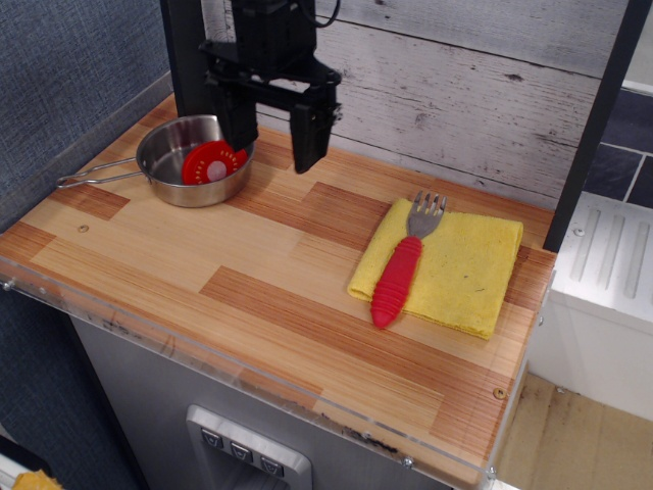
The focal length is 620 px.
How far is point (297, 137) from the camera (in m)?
0.379
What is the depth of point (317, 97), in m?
0.364
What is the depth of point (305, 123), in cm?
36.8
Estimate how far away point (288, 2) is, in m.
0.349
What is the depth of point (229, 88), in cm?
39.5
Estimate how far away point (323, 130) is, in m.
0.396
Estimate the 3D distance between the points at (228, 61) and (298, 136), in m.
0.063
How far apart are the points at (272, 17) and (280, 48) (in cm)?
2.0
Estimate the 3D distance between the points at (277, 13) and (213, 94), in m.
0.076
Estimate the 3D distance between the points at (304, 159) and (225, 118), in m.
0.061
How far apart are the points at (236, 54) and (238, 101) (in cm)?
3.5
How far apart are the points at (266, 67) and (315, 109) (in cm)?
3.7
